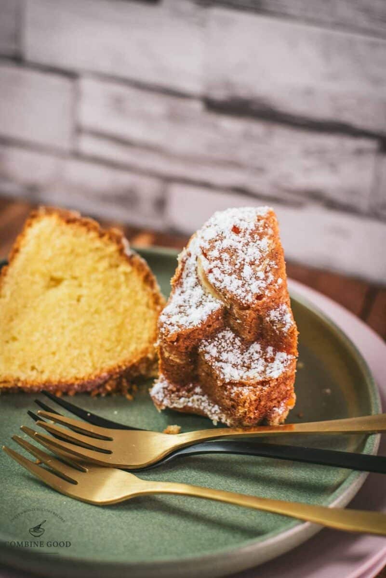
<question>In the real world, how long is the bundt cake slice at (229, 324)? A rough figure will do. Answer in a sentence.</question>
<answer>In real life, the bundt cake slice at (229, 324) is about 9 centimeters long.</answer>
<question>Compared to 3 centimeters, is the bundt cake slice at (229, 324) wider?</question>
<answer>yes</answer>
